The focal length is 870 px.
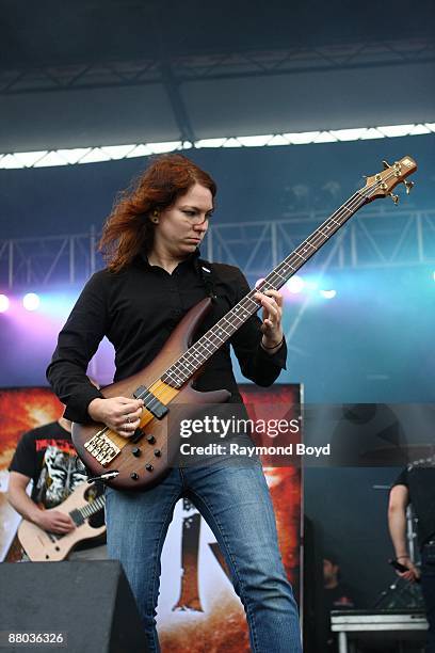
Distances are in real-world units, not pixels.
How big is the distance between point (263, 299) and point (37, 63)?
358cm

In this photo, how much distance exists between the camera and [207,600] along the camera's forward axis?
3.95 m

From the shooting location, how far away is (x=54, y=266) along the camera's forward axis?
595 cm

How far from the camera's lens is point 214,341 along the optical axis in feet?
7.57

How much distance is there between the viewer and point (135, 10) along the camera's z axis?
4.96 meters

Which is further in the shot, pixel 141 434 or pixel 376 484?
pixel 376 484

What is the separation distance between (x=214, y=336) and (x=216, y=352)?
0.05 metres

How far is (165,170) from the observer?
8.13 ft

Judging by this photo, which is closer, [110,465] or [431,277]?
[110,465]

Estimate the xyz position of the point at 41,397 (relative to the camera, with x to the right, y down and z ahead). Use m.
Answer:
(-0.94, 0.38, 4.61)

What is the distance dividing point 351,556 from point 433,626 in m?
1.29

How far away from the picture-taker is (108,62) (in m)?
5.21

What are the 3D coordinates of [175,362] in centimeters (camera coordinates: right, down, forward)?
(-11, 9, 229)

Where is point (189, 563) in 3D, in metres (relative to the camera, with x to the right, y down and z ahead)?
(-0.13, 1.10, 4.01)

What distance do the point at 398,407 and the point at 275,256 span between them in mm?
1804

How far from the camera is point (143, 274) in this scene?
2457 millimetres

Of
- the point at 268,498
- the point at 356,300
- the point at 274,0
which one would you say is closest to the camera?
the point at 268,498

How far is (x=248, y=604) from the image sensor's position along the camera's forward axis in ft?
6.86

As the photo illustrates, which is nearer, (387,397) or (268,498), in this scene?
(268,498)

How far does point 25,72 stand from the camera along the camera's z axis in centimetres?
527

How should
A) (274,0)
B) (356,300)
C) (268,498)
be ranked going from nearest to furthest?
(268,498), (274,0), (356,300)

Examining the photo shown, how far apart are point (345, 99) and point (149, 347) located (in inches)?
131

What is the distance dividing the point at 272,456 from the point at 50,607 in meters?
1.16
